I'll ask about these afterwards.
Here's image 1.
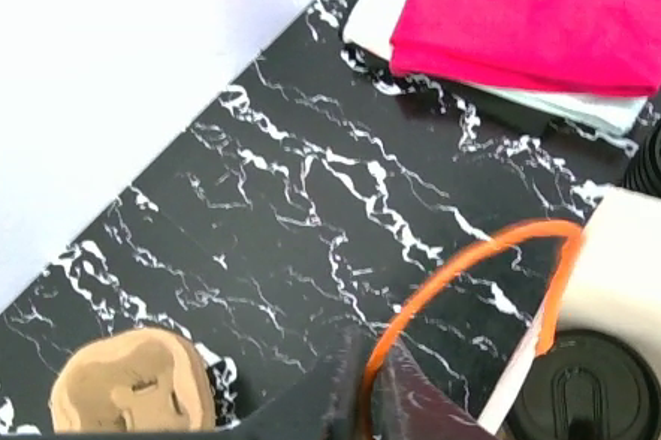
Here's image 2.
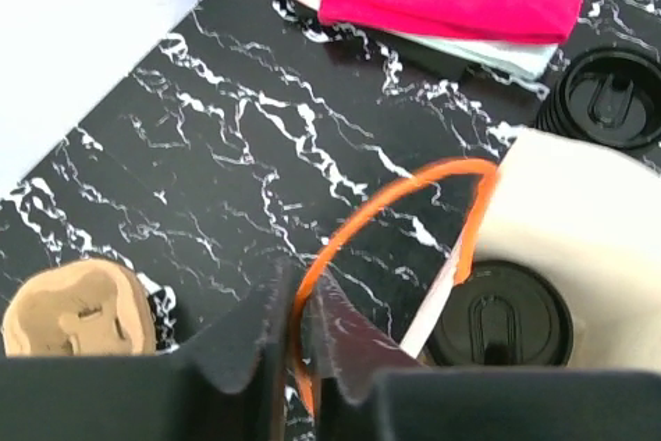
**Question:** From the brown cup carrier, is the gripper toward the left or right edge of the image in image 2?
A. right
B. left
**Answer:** A. right

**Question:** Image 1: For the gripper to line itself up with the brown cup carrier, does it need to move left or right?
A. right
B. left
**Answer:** B. left

